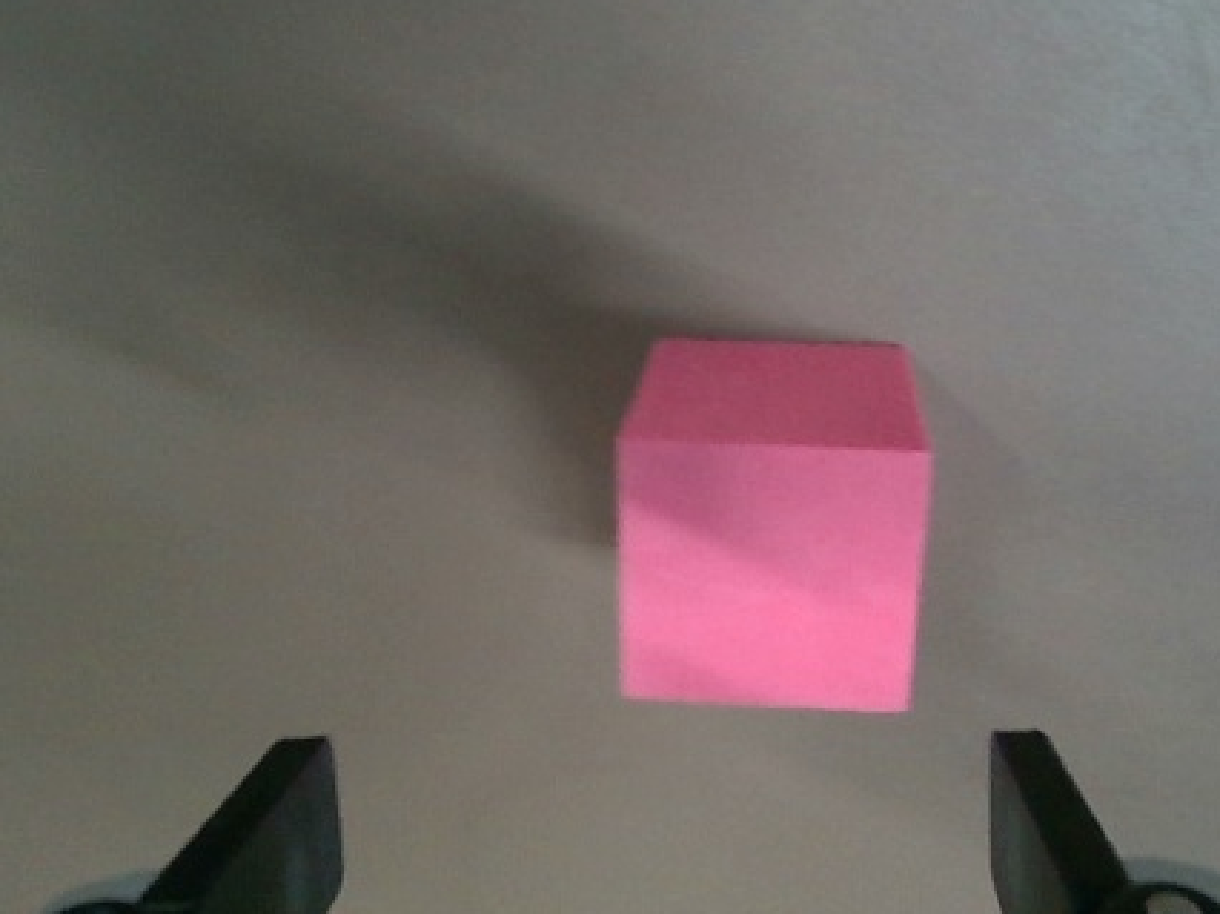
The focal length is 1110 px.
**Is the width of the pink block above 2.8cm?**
Yes

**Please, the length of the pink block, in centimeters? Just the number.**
7.9

